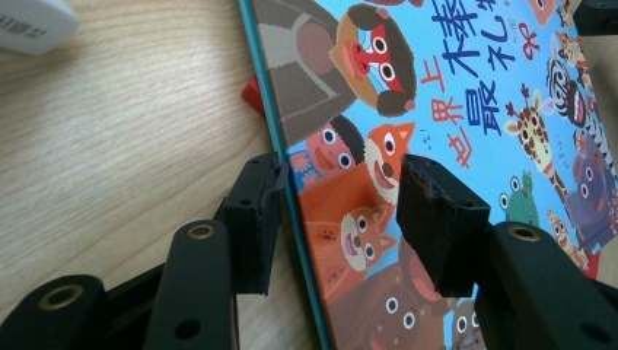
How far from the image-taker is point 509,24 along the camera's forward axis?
0.605 ft

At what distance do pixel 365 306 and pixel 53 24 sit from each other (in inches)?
4.47

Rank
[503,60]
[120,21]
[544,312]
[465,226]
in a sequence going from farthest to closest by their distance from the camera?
1. [503,60]
2. [120,21]
3. [465,226]
4. [544,312]

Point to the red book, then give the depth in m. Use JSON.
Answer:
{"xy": [251, 94], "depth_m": 0.109}

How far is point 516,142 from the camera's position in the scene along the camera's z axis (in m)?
0.170

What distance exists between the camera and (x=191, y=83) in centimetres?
10.6

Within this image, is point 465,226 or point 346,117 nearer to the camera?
point 465,226

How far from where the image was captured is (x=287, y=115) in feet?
0.310

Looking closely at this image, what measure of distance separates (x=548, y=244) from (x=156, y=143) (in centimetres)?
10.5

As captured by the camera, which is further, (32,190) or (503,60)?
(503,60)

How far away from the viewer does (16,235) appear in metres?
0.079

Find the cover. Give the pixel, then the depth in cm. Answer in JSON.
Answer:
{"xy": [451, 88], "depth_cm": 14.7}

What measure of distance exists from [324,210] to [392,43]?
0.076m

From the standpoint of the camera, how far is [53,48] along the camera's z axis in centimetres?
8.8

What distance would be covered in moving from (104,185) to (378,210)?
8.4 cm

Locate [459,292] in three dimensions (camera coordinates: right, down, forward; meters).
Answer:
(0.037, 0.029, 0.078)

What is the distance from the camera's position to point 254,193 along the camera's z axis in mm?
73

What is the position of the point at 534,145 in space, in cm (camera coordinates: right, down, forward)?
(12.8, -1.7, 17.8)

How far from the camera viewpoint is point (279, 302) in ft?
0.365
